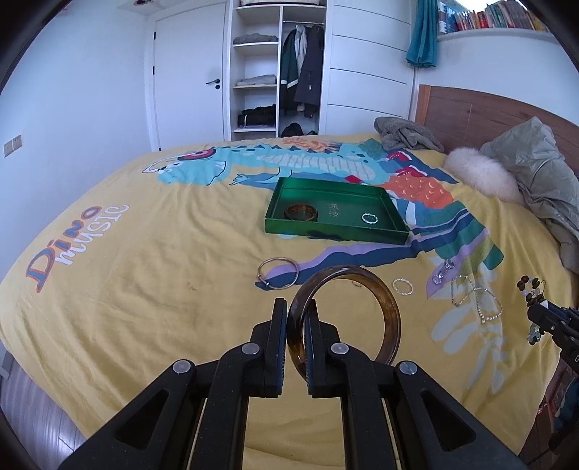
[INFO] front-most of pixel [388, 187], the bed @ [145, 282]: The bed @ [145, 282].
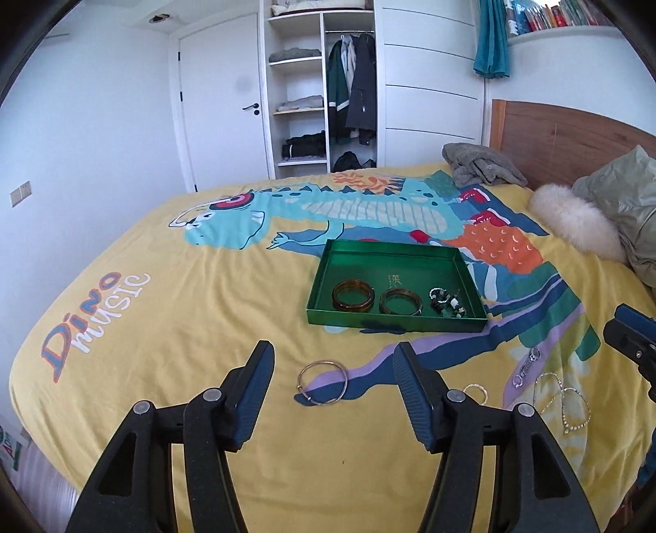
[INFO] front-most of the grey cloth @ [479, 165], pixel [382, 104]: The grey cloth @ [479, 165].
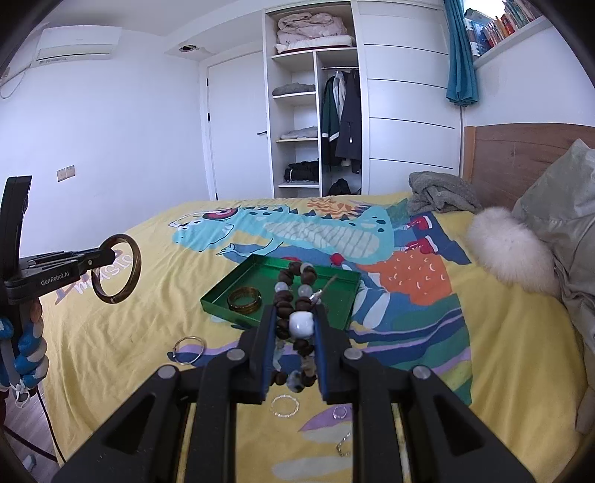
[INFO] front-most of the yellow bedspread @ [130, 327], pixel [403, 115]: The yellow bedspread @ [130, 327].
